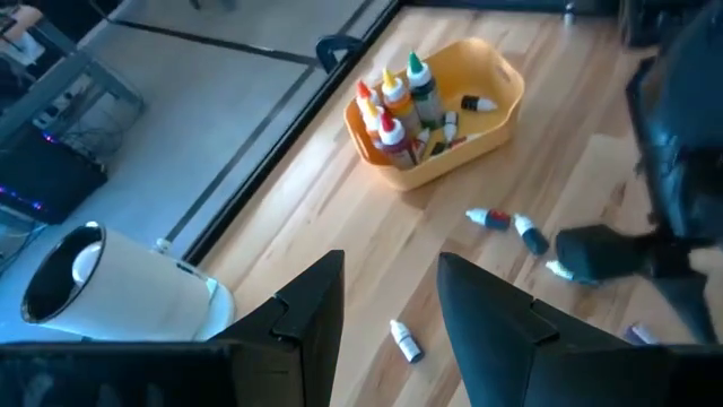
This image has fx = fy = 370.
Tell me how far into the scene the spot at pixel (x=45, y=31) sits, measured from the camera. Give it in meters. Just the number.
2.465
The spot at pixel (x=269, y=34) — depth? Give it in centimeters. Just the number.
292.9
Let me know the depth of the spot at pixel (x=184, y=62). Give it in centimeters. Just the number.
328.0
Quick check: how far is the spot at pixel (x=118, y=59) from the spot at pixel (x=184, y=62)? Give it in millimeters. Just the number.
1258
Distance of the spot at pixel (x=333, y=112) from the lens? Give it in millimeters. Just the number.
638
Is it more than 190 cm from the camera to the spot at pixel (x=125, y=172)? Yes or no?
Yes.
